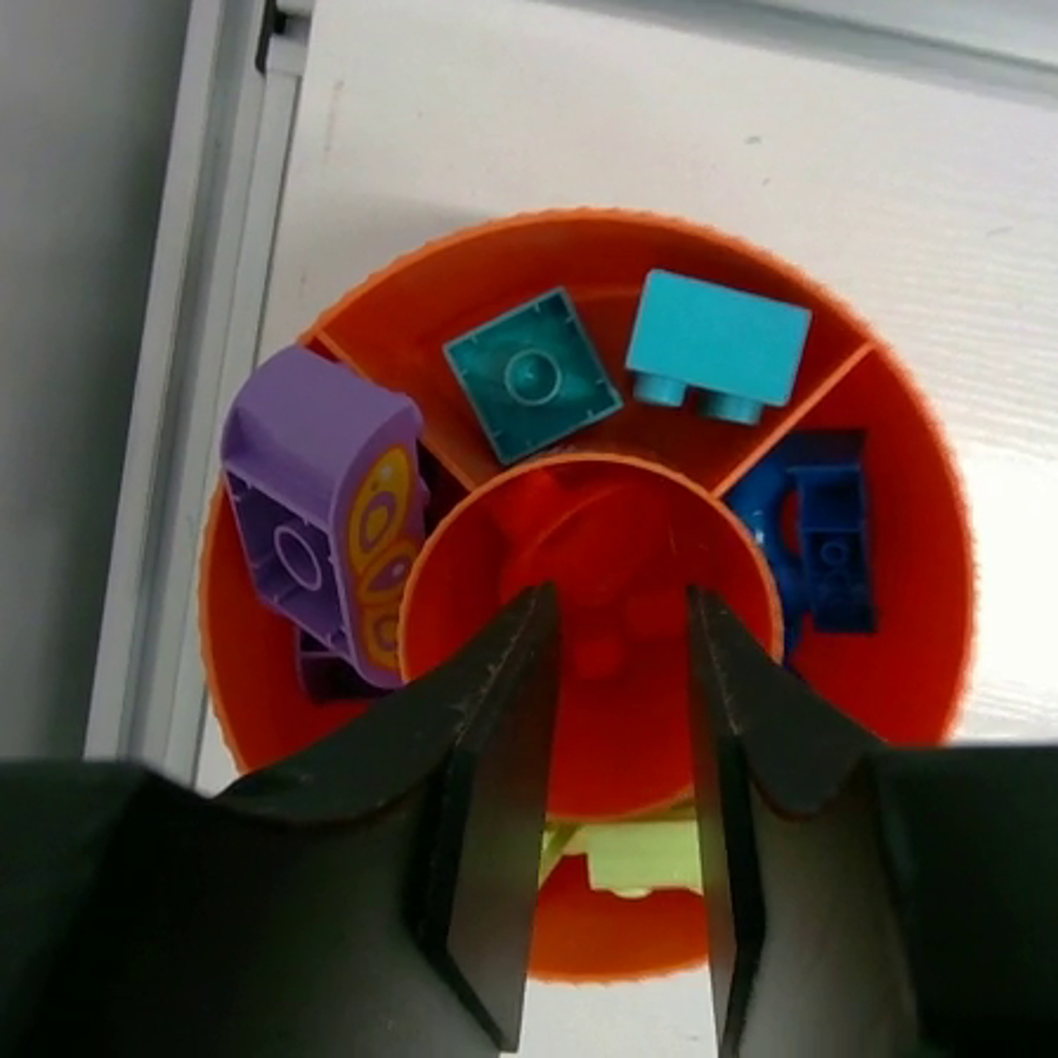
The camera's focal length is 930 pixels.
Query: What horizontal direction, left or right, takes the orange cup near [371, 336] to the blue brick near [728, 343] in this picture?
Result: Right
Query: Is the width of the blue brick near [728, 343] smaller than 1.7 inches?
Result: Yes
